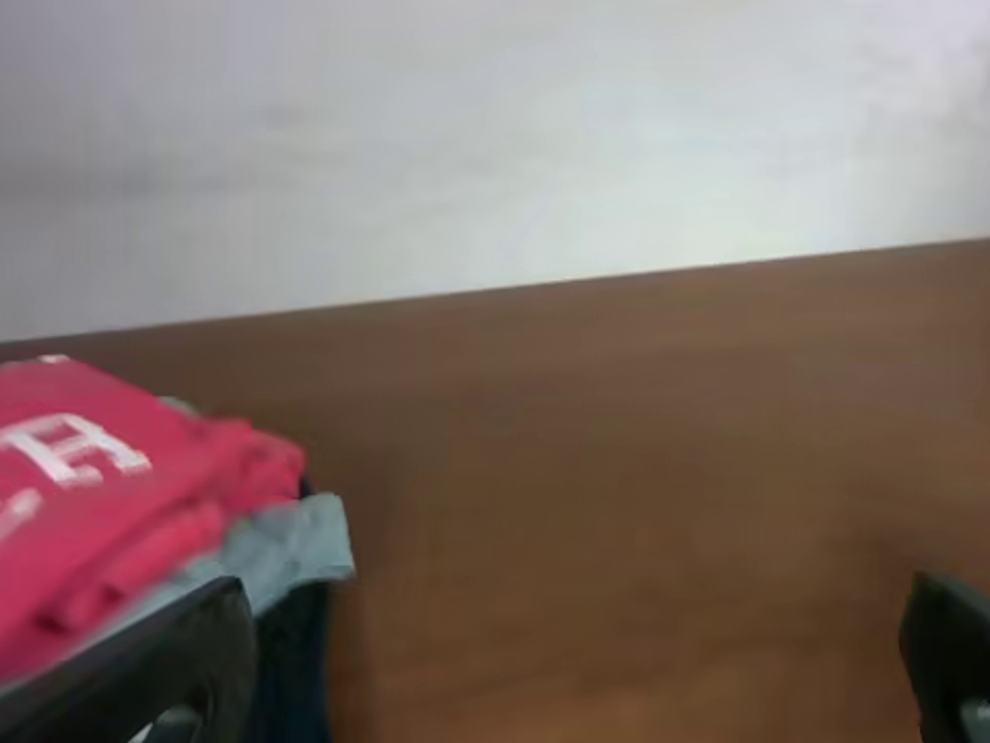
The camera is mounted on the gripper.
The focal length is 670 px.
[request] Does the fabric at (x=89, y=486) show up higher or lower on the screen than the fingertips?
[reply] higher
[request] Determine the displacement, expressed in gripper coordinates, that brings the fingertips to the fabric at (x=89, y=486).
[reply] left 7.5 in, then down 3.1 in, then forward 5.4 in
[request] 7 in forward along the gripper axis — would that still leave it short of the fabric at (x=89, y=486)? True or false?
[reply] false
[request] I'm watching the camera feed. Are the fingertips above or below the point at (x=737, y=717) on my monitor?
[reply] above
